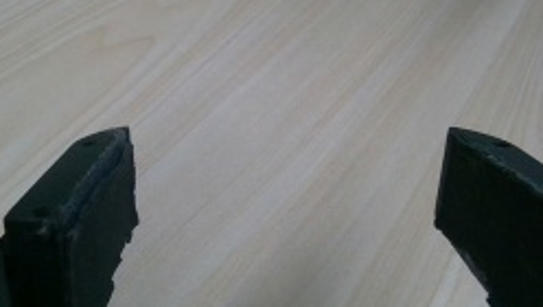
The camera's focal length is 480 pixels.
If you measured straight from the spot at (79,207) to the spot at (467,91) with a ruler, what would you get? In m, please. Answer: It comes to 0.193 m.
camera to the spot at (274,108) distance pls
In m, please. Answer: Looks like 0.199 m.
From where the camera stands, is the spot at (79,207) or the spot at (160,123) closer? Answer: I'd say the spot at (79,207).
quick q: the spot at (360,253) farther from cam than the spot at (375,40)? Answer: no
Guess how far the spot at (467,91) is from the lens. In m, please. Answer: About 0.219 m.
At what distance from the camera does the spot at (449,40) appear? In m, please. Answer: It's roughly 0.238 m from the lens.
